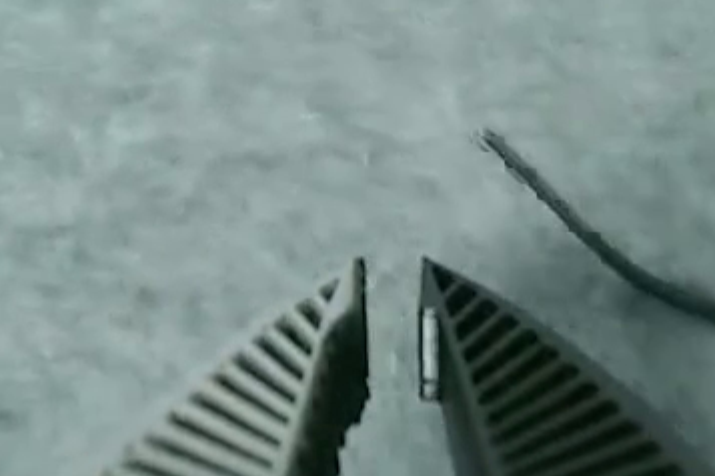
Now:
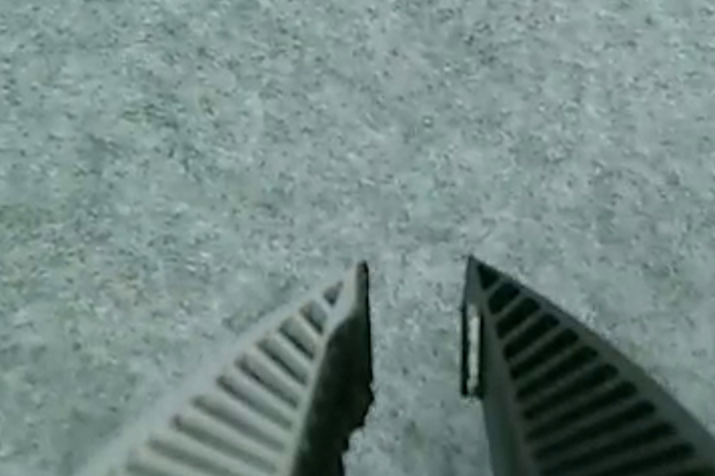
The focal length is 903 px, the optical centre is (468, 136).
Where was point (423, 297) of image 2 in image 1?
[133, 165]
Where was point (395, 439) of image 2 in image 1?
[136, 314]
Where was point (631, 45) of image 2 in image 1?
out of view
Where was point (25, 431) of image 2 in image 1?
out of view
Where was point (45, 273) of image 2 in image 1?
out of view
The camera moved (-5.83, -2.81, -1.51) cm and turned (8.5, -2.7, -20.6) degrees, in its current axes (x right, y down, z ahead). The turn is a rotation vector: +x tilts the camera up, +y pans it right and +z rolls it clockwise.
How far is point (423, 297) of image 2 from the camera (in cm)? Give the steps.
Match in image 1: (133, 165)
Lens distortion: small
With the camera's turn undone = (133, 165) rotated by (-8.5, 2.7, 20.6) degrees = (165, 184)
Disparity in x = 165 − 423 = -258 px
Pixels from centre = 165 − 468 = -303 px
Depth = (focal length × move right − pixels from centre × move ahead) ÷ disparity = (903 × (-5.83) − (-303) × (-1.51)) ÷ (-258) = (-5264.49 − 457.53) ÷ (-258) = -5722.02 ÷ (-258) = 22.2 cm
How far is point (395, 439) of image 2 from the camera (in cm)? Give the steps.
Match in image 1: (136, 314)
Lens distortion: small
With the camera's turn undone = (136, 314) rotated by (-8.5, 2.7, 20.6) degrees = (108, 326)
Disparity in x = 108 − 395 = -287 px
Pixels from centre = 108 − 468 = -360 px
Depth = (focal length × move right − pixels from centre × move ahead) ÷ disparity = (903 × (-5.83) − (-360) × (-1.51)) ÷ (-287) = (-5264.49 − 543.6) ÷ (-287) = -5808.09 ÷ (-287) = 20.2 cm
